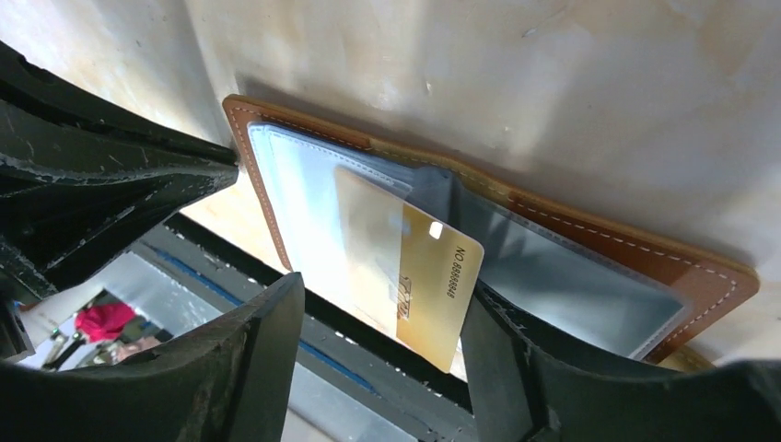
**Question:** The brown cover located at [711, 280] sits toward which compass direction, east or west, if this photo was taken with the camera level and looking south?
**Answer:** west

**Question:** If one arm comes in from the left edge of the photo and another from the right, which arm is farther from the brown cover located at [711, 280], left or right?
**Answer:** left

